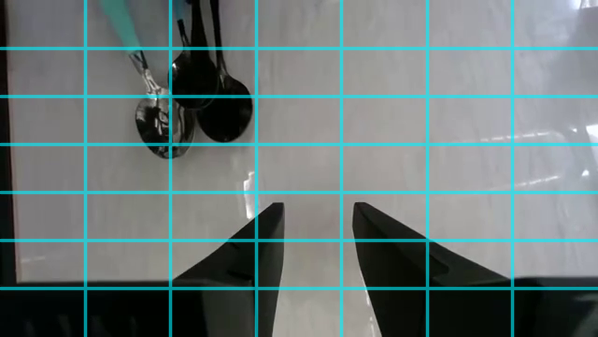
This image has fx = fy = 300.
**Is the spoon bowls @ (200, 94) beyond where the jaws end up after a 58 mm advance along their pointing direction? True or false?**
true

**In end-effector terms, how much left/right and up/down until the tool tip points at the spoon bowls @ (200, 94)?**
75 mm left; 31 mm up

